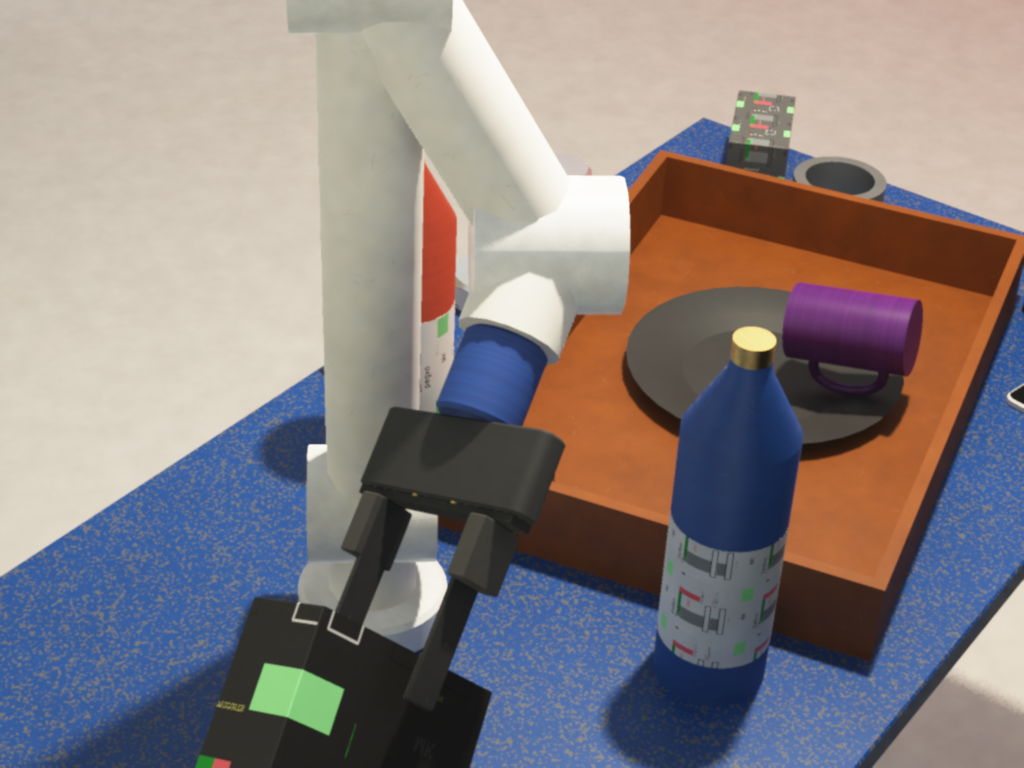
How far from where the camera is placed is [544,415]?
1.723 m

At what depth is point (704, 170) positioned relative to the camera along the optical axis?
1.986 meters

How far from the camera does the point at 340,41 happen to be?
1.120 m

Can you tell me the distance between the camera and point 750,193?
1.978 meters

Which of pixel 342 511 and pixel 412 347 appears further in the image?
pixel 342 511

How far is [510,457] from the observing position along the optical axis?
44.36 inches

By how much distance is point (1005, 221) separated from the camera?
3.727 m

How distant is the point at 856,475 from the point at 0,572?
60.19 inches

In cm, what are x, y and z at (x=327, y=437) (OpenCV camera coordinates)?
(-13.6, 3.9, 136.5)

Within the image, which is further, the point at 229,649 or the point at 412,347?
the point at 229,649

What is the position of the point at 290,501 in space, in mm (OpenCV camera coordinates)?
(-192, 102, 1609)

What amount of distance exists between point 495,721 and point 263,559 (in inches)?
10.40

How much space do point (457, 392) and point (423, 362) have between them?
436 millimetres

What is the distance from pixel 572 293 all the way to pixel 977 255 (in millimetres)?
856

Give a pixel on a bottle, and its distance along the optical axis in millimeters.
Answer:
(728,529), 1326 millimeters

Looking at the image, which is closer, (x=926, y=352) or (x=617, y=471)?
(x=617, y=471)

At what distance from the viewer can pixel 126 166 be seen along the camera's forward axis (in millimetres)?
3764

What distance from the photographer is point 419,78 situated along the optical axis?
1.117m
